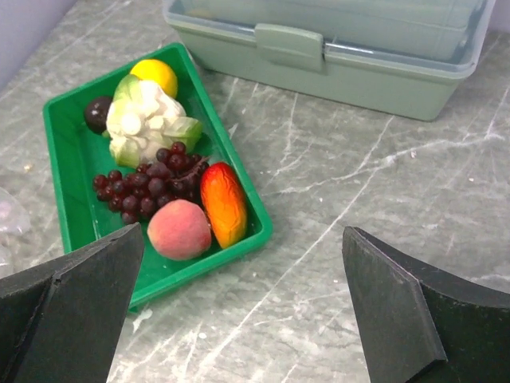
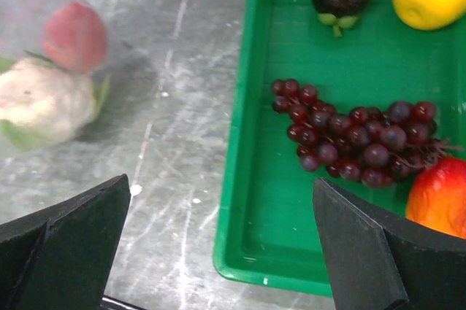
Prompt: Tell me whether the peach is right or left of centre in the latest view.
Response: left

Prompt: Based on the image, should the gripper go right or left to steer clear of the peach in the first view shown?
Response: right

